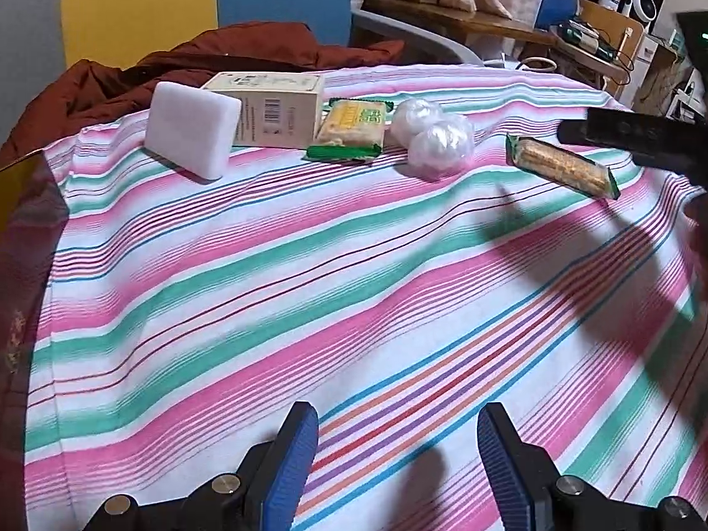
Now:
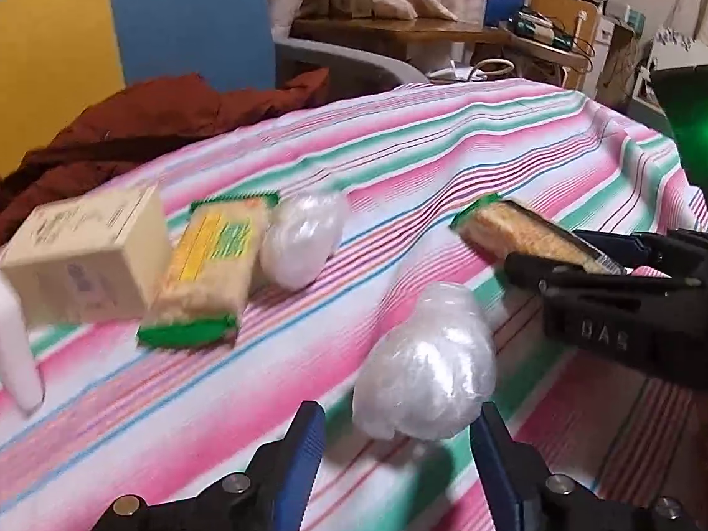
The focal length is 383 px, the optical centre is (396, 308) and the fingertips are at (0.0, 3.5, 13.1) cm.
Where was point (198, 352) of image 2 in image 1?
[350, 165]
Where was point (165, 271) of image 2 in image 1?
[321, 125]
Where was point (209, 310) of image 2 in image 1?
[362, 142]
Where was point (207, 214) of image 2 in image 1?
[347, 103]
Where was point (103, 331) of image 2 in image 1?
[271, 150]
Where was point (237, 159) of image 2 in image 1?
[350, 85]
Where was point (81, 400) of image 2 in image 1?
[258, 178]
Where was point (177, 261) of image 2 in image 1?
[333, 120]
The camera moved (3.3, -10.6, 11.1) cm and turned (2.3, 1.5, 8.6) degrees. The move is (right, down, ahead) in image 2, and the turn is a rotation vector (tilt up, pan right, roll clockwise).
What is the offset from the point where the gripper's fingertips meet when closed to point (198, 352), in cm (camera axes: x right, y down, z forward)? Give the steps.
In image 1: (350, 165)
Lens distortion: too large to triangulate
Depth ≈ 15.5 cm
Right of the camera ≈ -8.9 cm
Down from the camera ≈ 2.0 cm
From the fingertips = (right, down, depth) - fingertips = (-8.9, 2.0, 15.5) - (0.0, 3.5, 13.1) = (-8.9, -1.5, 2.4) cm
Would the fingertips close on that exact spot? no
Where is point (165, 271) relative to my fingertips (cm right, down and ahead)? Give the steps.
In image 1: (321, 125)
Lens distortion: too large to triangulate
Depth ≈ 17.4 cm
Right of the camera ≈ -12.1 cm
Down from the camera ≈ -1.9 cm
From the fingertips = (right, down, depth) - fingertips = (-12.1, -1.9, 17.4) - (0.0, 3.5, 13.1) = (-12.1, -5.4, 4.3) cm
Would the fingertips close on that exact spot? no
